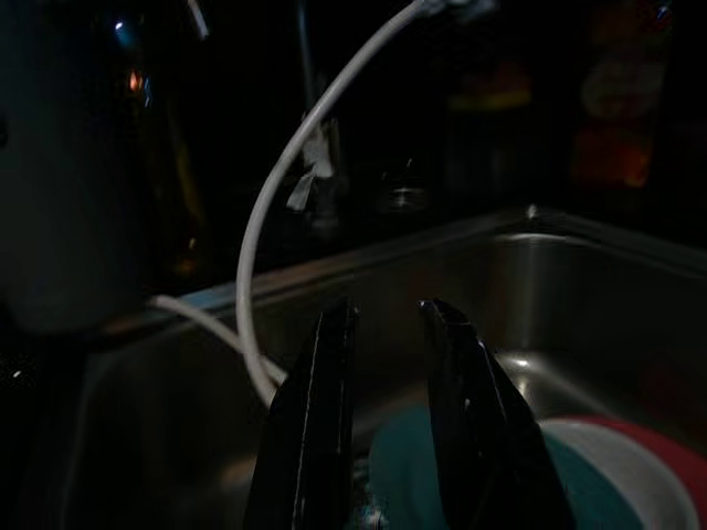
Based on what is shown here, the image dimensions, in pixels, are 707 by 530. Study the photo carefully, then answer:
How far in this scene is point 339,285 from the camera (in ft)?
1.56

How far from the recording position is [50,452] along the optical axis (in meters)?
0.27

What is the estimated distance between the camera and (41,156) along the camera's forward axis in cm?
30.4

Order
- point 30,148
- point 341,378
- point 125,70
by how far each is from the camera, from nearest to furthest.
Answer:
point 341,378 < point 30,148 < point 125,70

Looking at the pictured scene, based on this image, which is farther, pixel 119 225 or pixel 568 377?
pixel 568 377

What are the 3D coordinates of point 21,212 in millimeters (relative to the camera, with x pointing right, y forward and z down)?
(-236, 310, -35)

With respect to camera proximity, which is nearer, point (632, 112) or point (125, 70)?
point (125, 70)

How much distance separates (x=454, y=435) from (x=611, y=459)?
43.9 cm

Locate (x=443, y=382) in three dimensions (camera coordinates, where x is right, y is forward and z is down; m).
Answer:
(0.017, 0.085, 0.023)

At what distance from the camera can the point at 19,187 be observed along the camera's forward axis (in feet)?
1.00

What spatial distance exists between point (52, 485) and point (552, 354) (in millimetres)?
521

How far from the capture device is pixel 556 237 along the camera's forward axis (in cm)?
52.6

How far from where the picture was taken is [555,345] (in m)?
0.55

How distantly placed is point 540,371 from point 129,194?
506 millimetres

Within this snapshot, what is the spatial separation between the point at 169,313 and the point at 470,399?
0.39m

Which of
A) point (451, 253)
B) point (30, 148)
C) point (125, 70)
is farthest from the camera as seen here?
point (451, 253)

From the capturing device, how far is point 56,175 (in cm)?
31.2

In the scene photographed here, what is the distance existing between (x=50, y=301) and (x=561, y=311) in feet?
1.72

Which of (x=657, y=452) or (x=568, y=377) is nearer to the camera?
(x=657, y=452)

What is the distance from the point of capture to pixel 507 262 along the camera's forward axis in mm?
544

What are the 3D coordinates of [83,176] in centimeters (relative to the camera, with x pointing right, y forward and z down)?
(-20.2, 32.5, -6.4)

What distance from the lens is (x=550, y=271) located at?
53.4cm

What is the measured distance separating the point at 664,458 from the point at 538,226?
0.28m
